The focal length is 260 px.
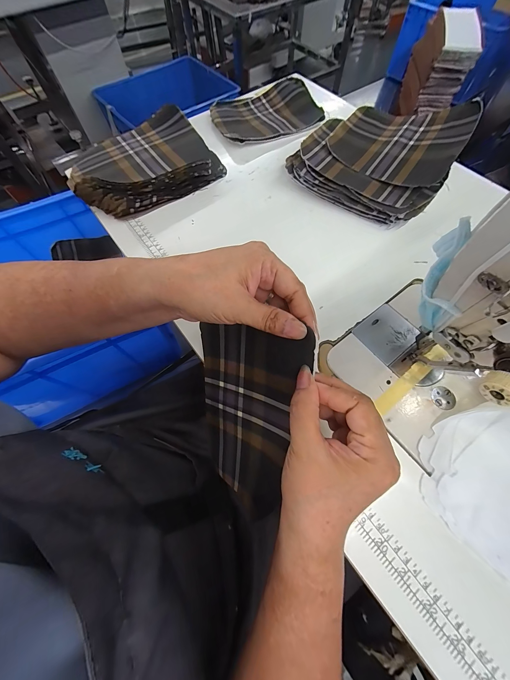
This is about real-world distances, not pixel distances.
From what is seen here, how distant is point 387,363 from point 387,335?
0.035 meters

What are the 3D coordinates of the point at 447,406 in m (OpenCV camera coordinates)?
(0.202, 0.070, 0.268)

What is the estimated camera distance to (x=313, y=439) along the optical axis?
182 millimetres

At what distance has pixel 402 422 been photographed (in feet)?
0.863

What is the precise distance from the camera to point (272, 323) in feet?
0.660

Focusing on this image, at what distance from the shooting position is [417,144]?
1.253 feet

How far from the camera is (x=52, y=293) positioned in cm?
21.0

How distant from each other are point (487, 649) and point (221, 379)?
29.8cm

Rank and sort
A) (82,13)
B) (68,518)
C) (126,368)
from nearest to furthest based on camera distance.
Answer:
(68,518), (126,368), (82,13)

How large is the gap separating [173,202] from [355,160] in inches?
11.61

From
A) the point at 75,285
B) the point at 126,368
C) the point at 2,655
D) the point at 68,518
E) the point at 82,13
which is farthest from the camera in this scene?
the point at 82,13

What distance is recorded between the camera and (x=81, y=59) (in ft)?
3.694

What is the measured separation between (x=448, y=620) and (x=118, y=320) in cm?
36.1

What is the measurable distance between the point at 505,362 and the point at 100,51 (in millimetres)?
1897

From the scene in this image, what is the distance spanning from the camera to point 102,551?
0.551 feet

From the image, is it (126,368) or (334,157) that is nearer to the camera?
(334,157)

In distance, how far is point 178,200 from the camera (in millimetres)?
405

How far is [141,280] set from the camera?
187 millimetres

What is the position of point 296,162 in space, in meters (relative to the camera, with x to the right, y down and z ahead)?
(0.066, -0.279, 0.401)

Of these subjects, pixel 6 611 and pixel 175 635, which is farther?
pixel 175 635

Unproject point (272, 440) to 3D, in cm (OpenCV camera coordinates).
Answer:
(1.7, 9.6, 24.4)

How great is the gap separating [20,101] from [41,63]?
2.416 feet

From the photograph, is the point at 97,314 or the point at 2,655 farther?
the point at 97,314
